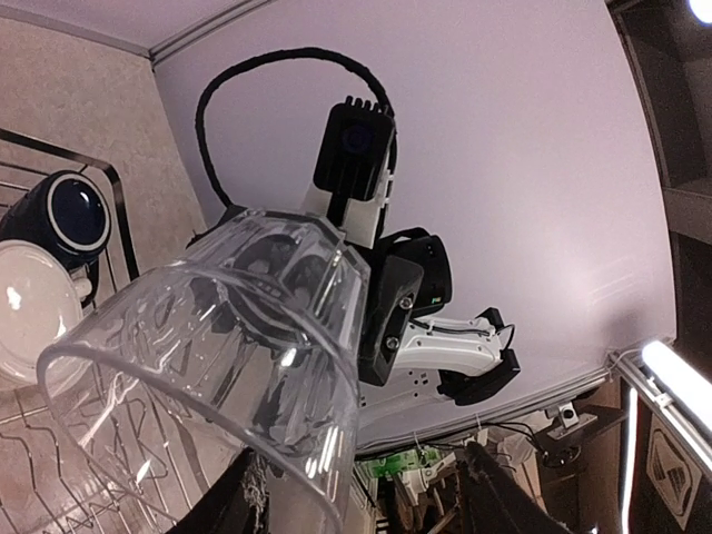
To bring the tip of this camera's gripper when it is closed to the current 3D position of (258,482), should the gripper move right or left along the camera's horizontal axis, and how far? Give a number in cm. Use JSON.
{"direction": "left", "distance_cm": 2.6}

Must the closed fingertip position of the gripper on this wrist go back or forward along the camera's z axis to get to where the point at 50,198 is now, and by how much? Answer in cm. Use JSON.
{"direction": "forward", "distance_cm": 14.6}

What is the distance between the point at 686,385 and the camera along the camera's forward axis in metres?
0.532

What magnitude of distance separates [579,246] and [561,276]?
0.073 m

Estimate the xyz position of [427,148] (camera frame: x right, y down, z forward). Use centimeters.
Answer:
(13.2, -22.3, 70.6)

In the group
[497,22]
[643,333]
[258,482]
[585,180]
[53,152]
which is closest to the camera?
[258,482]

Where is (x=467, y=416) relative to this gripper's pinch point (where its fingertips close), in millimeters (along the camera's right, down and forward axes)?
(259, 299, 763)

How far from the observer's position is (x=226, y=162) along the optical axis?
2.449 ft

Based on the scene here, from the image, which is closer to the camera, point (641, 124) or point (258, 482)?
point (258, 482)

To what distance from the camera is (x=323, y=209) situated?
222 mm

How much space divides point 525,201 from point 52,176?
74.1cm

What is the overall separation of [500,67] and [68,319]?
76.5cm

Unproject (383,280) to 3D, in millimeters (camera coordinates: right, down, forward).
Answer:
(13, 7, 201)

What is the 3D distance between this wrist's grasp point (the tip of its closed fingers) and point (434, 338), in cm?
32.1

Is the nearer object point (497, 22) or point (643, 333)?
point (497, 22)

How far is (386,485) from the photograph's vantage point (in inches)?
59.26

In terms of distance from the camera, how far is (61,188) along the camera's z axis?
254 mm

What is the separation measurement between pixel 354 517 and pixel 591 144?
102.7cm

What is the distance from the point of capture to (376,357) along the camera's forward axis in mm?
210

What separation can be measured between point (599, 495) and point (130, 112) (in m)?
4.869

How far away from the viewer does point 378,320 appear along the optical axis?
20.4 centimetres

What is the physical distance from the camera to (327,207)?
221mm

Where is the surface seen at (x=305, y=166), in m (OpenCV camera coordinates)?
(-0.099, -0.195, 0.734)

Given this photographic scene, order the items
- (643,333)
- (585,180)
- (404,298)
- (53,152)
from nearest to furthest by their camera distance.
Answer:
(404,298), (53,152), (585,180), (643,333)

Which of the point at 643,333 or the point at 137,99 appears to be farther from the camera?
the point at 643,333

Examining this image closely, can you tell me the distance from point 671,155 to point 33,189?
9.358 ft

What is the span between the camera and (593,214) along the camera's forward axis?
27.56 inches
